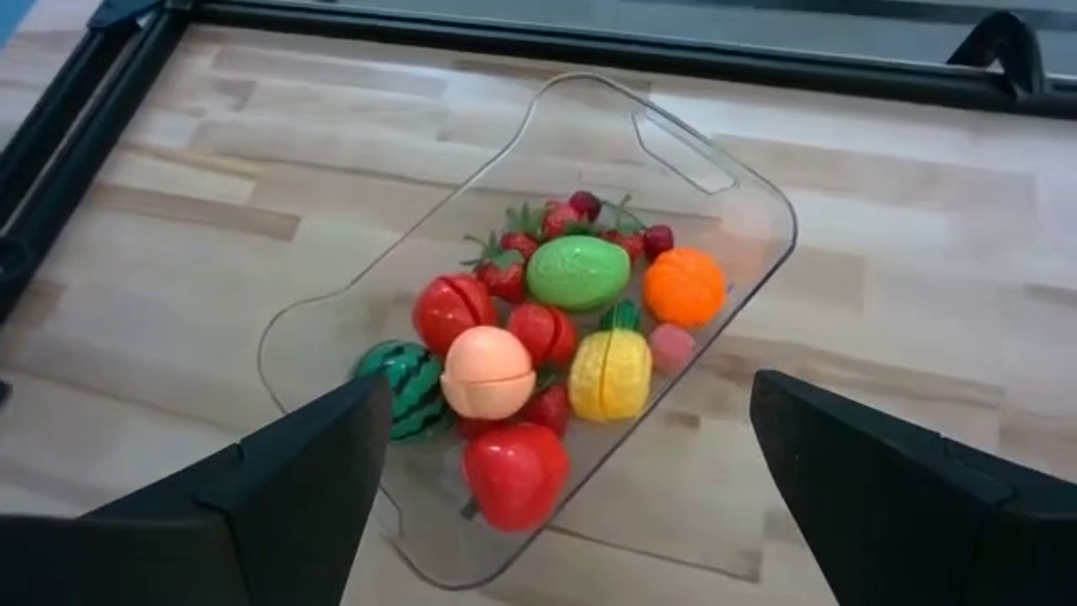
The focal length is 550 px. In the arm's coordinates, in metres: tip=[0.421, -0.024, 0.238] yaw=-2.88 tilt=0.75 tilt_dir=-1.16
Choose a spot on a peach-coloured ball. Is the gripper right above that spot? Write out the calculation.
Peach-coloured ball: at (488, 371)
Going straight down, the gripper lands at: (611, 479)
Error right in the image ≈ -0.061 m
Error up in the image ≈ 0.050 m
Image right, in the arm's axes = (cos(yaw), sin(yaw)) = (cos(-2.88), sin(-2.88)) = (-0.966, -0.259)
Image up, in the arm's axes = (-sin(yaw), cos(yaw)) = (0.259, -0.966)
Move = error right * image right + error up * image up = -0.061 * (-0.966, -0.259) + 0.050 * (0.259, -0.966) = (0.072, -0.033) m
Target = tip + move = (0.421, -0.024) + (0.072, -0.033) = (0.493, -0.057) m
Length of the move = sqrt(0.072^2 + (-0.033)^2) = 0.079 m
Lined up (within 0.02 m)? 0.079 >= 0.02, so no
